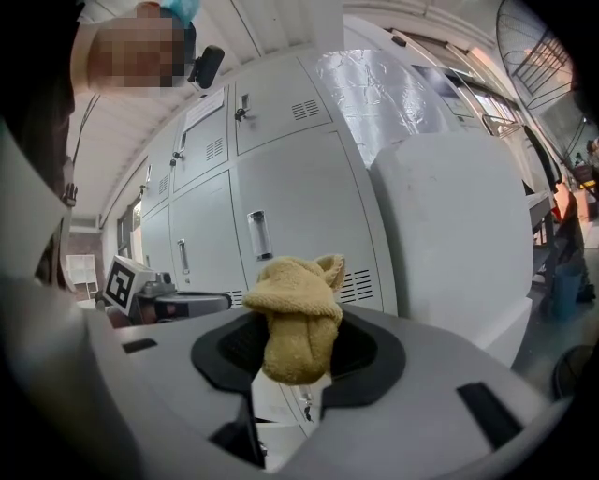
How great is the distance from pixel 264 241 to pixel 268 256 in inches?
1.34

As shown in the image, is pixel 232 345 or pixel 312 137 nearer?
pixel 232 345

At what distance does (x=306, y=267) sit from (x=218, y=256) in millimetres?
327

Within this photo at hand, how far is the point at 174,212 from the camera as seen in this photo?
39.1 cm

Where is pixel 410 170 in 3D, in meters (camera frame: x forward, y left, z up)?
(0.198, -0.195, 0.117)

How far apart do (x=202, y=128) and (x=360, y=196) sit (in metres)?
0.590

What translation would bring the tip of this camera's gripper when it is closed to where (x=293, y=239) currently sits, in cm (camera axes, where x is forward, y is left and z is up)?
(19.1, 0.7, 4.7)

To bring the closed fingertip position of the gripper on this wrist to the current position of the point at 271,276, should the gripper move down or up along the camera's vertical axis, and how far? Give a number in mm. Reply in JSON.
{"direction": "up", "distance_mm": 25}

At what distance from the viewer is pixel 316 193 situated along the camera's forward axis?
29.2 cm

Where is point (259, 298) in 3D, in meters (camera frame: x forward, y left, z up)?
(0.081, 0.025, -0.038)

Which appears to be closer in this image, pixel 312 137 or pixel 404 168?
pixel 404 168

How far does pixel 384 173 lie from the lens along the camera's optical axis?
24.8 cm

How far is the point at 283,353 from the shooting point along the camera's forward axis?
0.077 meters

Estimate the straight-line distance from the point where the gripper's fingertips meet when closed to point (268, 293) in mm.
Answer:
33

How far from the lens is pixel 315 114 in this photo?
0.985 ft

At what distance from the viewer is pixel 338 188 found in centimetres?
28.4

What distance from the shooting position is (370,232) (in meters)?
0.269

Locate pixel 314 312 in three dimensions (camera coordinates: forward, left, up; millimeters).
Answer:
(78, -8, -45)

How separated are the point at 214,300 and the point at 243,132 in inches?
16.93

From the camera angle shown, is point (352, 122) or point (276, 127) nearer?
point (276, 127)

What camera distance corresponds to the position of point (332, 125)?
29.0 cm

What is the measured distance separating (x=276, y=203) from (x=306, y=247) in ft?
0.382

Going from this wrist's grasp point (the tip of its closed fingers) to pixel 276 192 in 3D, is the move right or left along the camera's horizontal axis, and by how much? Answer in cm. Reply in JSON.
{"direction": "left", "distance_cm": 4.6}

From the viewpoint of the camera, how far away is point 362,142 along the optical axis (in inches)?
13.80

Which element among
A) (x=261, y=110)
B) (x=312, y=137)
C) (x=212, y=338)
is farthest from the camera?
(x=261, y=110)

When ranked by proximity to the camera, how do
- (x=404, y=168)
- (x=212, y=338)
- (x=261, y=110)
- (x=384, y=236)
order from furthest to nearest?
(x=261, y=110) > (x=384, y=236) > (x=404, y=168) > (x=212, y=338)

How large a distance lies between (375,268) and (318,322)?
0.234 m
